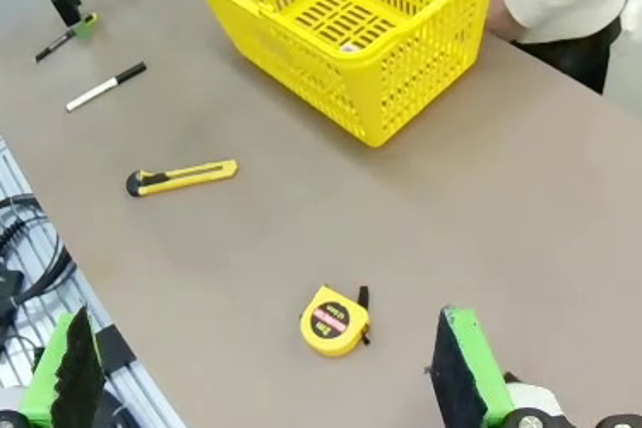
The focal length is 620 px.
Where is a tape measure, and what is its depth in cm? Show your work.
Pixel: (331, 322)
Opposite edges: (304, 310), (365, 341)
Size in pixels = sqrt((365 - 304)**2 + (341 - 310)**2) = 68 px
True size ~ 6.7 cm
Distance = focal length * true size / size in pixels = 620 * 6.7 / 68 = 61.1 cm
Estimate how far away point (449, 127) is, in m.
0.709
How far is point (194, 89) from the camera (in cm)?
86.4
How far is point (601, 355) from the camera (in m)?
0.496
